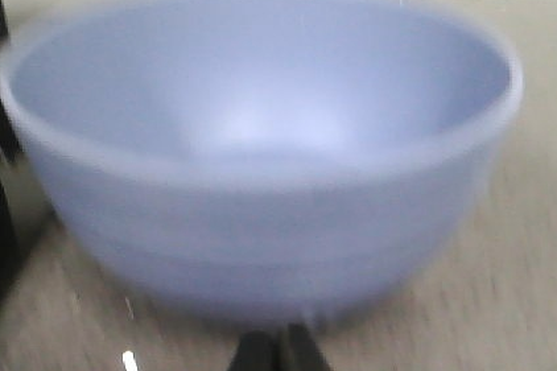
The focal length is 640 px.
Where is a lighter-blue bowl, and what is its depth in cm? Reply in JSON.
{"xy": [263, 155], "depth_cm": 27.6}
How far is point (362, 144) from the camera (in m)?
0.261
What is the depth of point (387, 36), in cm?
24.8
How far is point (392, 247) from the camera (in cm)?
15.6
